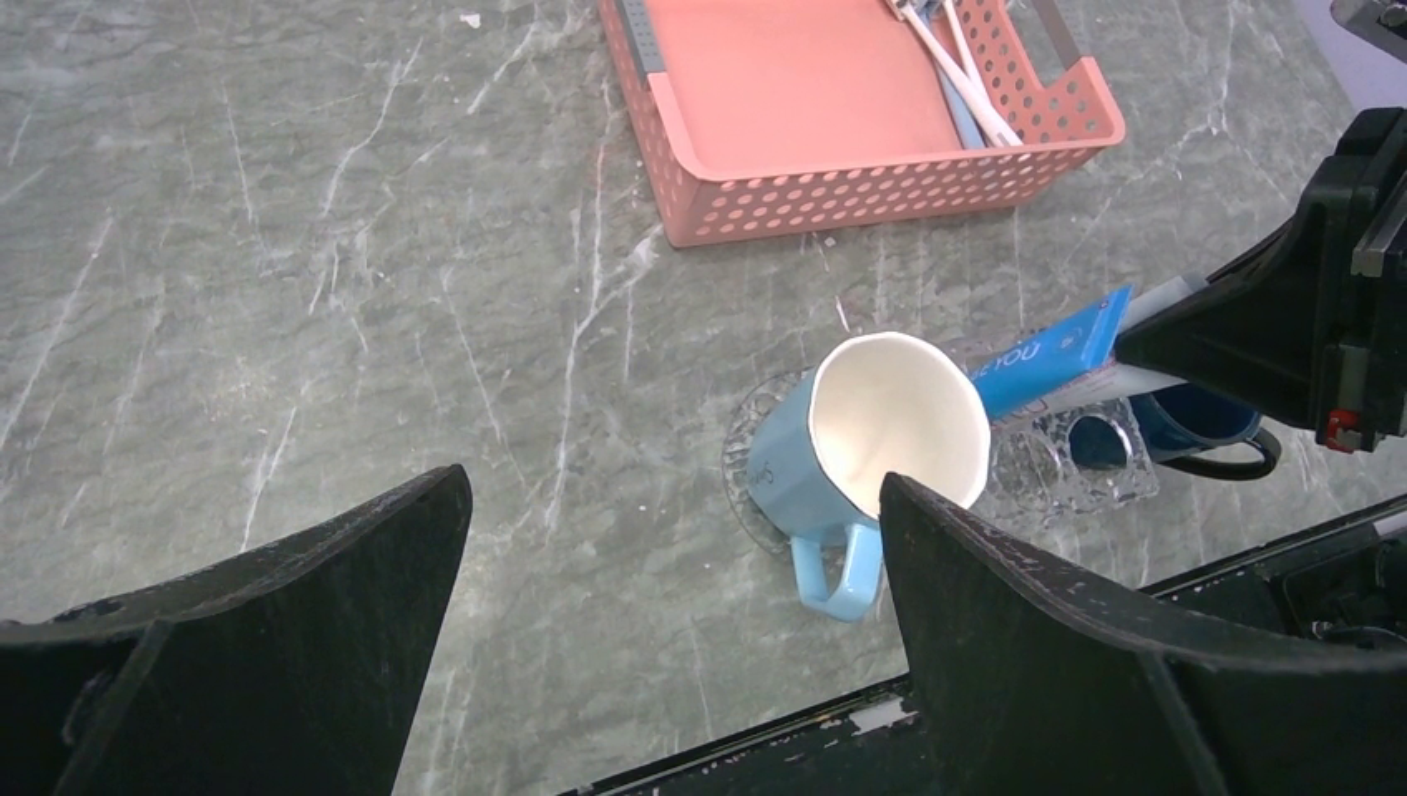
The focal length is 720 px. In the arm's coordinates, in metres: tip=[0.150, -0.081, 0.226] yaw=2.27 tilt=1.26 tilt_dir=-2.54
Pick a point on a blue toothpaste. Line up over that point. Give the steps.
Blue toothpaste: pixel (1052, 357)
Spot straight below the gripper: (559, 588)
Gap right in the picture ~ 0.181 m
Gap up in the picture ~ 0.087 m
Picture right, in the arm's axes = (cos(yaw), sin(yaw)) = (cos(2.27), sin(2.27)) = (-0.644, 0.765)
Picture up, in the arm's axes = (-sin(yaw), cos(yaw)) = (-0.765, -0.644)
Move = gap right * picture right + gap up * picture up = 0.181 * (-0.644, 0.765) + 0.087 * (-0.765, -0.644) = (-0.183, 0.082) m
Target = tip + move = (0.150, -0.081) + (-0.183, 0.082) = (-0.033, 0.001) m
Distance to move = sqrt((-0.183)**2 + 0.082**2) = 0.201 m
Lined up before moving (within 0.02 m)? 0.201 >= 0.02, so no
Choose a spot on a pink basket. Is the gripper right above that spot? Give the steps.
Pink basket: pixel (793, 123)
Spot straight below the gripper: (559, 588)
Gap right in the picture ~ 0.128 m
Gap up in the picture ~ 0.304 m
Picture right, in the arm's axes = (cos(yaw), sin(yaw)) = (cos(2.27), sin(2.27)) = (-0.644, 0.765)
Picture up, in the arm's axes = (-sin(yaw), cos(yaw)) = (-0.765, -0.644)
Move = gap right * picture right + gap up * picture up = 0.128 * (-0.644, 0.765) + 0.304 * (-0.765, -0.644) = (-0.315, -0.098) m
Target = tip + move = (0.150, -0.081) + (-0.315, -0.098) = (-0.165, -0.179) m
Distance to move = sqrt((-0.315)**2 + (-0.098)**2) = 0.330 m
Lined up (within 0.02 m)? 0.330 >= 0.02, so no
